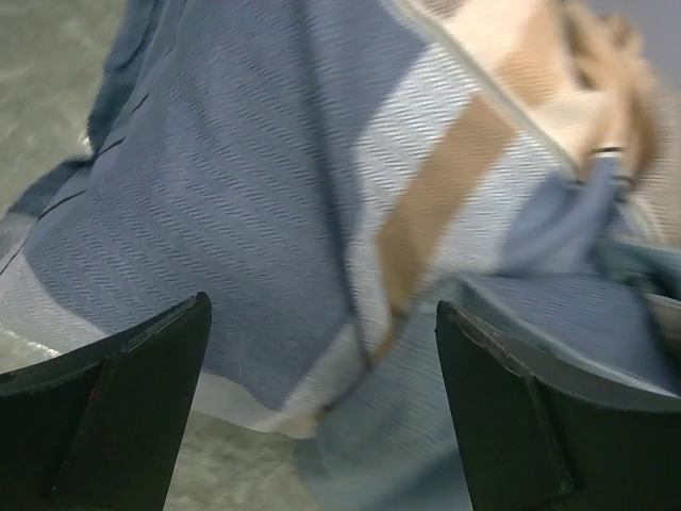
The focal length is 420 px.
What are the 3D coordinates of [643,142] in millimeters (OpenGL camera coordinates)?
(148, 56, -200)

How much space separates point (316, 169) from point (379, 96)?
0.134ft

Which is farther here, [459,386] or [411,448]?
[411,448]

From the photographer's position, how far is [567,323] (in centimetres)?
17.9

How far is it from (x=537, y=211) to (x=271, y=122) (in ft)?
0.408

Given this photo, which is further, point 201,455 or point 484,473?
point 201,455

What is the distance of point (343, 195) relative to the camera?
18.0 cm

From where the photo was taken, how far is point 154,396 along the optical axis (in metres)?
0.107

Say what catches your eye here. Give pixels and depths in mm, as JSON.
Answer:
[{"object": "pillowcase", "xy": [233, 181], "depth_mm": 178}]

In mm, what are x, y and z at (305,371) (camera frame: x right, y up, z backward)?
(-15, -53, -195)

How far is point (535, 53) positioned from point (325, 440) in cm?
21.4

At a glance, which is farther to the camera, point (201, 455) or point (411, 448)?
point (201, 455)

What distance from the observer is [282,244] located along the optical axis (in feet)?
0.595

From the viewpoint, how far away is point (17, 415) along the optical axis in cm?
6.2

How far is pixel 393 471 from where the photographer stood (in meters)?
0.205

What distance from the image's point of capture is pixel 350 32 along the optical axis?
0.173m

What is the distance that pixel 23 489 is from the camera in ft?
0.221

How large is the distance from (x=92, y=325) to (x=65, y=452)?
119mm
